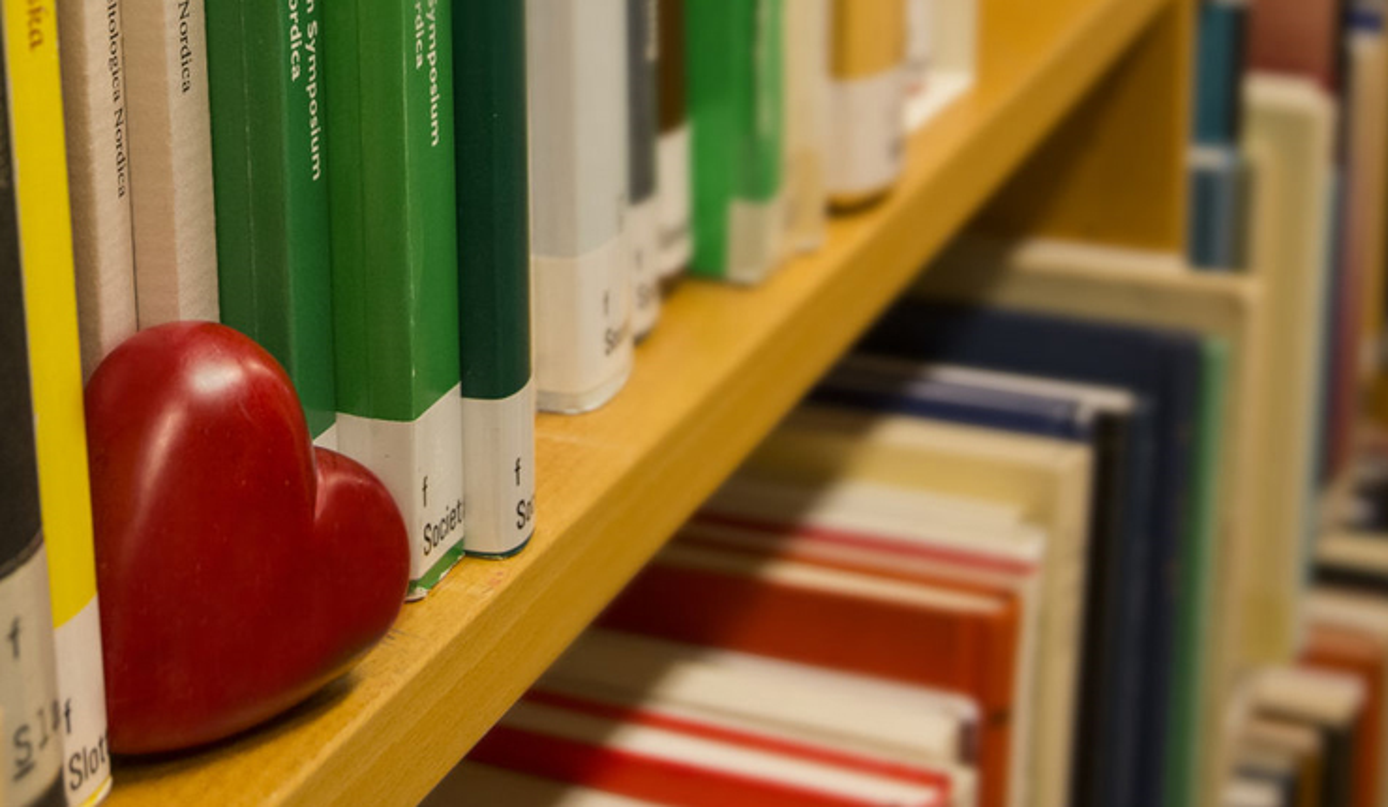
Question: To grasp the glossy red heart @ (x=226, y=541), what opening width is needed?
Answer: About 8.4 cm.

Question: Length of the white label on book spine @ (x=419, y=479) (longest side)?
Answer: About 3.6 cm.

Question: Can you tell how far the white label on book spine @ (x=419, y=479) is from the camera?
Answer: About 60.7 cm.

